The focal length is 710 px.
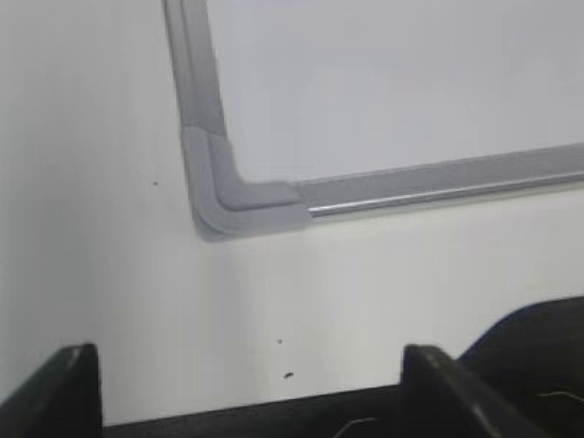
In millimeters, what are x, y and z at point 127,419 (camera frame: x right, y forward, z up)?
(-68, 292, -84)

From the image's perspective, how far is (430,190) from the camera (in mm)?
318

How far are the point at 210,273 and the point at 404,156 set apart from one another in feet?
0.33

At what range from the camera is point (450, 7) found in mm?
334

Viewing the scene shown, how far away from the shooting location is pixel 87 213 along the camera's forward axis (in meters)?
0.30

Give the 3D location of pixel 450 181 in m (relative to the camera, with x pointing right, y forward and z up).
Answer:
(0.069, 0.319, 0.017)

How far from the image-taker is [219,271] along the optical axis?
306 millimetres

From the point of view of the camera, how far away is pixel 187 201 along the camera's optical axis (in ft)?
1.01

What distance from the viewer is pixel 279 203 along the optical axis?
0.31 m

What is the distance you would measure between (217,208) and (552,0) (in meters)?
0.18

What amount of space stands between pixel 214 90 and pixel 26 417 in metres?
0.24

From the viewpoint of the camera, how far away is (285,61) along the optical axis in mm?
322

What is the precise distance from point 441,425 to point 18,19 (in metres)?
0.29

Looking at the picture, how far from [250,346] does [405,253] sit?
0.08 meters

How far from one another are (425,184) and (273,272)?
0.08 m

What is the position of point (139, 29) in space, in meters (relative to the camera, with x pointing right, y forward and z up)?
(-0.070, 0.321, 0.087)

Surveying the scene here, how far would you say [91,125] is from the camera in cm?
31.1

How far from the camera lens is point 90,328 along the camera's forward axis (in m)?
0.30
